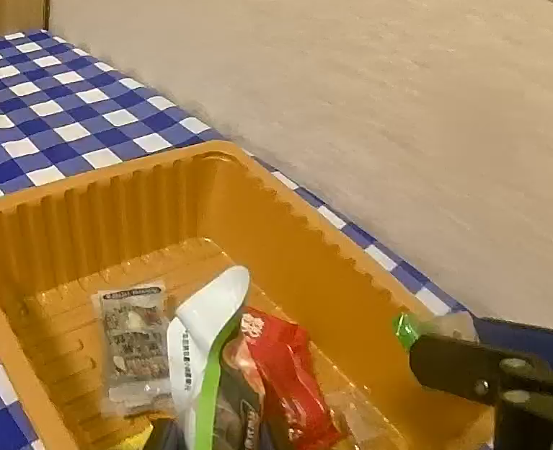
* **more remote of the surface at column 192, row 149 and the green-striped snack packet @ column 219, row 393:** surface at column 192, row 149
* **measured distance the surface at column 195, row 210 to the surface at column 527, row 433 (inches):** 12
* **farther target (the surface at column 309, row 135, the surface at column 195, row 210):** surface at column 309, row 135
